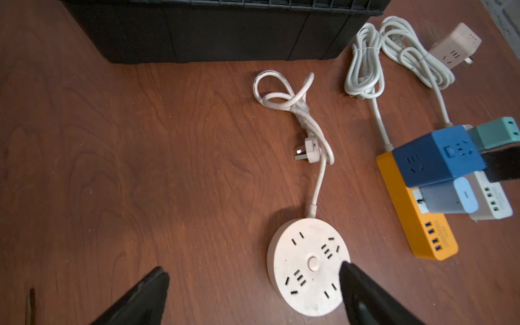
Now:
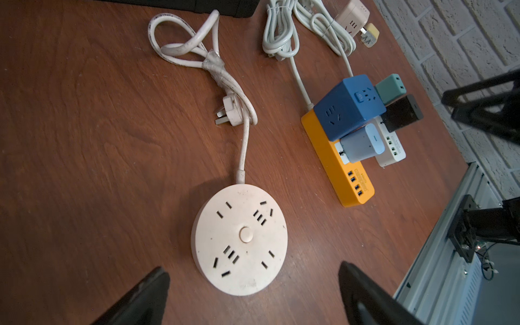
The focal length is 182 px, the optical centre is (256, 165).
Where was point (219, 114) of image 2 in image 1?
[299, 151]
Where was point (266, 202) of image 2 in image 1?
[333, 238]
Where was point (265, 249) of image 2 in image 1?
[329, 281]
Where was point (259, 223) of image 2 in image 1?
[326, 256]
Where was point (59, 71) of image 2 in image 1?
[196, 116]
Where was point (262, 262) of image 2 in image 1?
[324, 292]
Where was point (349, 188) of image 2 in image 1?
[424, 240]
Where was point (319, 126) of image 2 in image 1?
[396, 170]
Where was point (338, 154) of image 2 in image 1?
[415, 202]
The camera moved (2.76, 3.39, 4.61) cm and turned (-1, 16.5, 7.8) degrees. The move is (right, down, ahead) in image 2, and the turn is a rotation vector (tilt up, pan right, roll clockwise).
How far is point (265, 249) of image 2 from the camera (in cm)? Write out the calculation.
Match in image 1: (329, 281)
Lens distortion: small, but non-square pixels can throw off triangulation
Depth by eye ~ 18.6 cm
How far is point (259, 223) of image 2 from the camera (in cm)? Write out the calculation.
Match in image 1: (326, 256)
Lens distortion: small, but non-square pixels can throw off triangulation
Depth by eye ~ 19.2 cm
